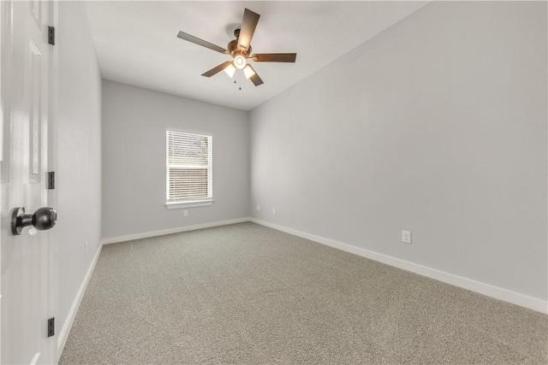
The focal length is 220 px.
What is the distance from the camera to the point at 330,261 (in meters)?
2.62

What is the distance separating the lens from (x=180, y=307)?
5.57 feet

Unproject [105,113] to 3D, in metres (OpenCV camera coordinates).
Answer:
(-2.65, -1.09, 3.43)

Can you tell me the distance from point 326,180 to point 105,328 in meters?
2.79

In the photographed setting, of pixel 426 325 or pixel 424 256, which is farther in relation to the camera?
pixel 424 256

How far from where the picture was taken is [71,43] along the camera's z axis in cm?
158

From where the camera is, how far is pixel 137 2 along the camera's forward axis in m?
2.03

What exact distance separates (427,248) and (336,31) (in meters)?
2.52

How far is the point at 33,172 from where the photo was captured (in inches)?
34.7

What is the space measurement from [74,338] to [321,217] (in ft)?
9.25

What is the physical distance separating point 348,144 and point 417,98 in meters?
0.90

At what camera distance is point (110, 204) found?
3.46 m

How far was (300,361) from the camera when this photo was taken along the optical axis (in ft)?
3.89

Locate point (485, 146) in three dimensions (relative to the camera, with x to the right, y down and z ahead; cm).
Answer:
(177, -30, 183)

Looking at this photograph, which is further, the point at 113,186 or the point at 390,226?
the point at 113,186

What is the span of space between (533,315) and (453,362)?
0.95m

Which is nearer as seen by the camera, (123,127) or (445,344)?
(445,344)

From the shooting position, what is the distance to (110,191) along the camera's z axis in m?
3.47

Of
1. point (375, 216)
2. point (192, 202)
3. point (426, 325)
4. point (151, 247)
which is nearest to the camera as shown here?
point (426, 325)

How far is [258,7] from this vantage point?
2098 millimetres

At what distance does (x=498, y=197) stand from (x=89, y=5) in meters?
3.99

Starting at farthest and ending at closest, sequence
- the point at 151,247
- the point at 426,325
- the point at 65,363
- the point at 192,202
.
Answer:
1. the point at 192,202
2. the point at 151,247
3. the point at 426,325
4. the point at 65,363

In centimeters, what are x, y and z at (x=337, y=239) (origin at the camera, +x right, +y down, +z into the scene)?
(91, 81, 309)
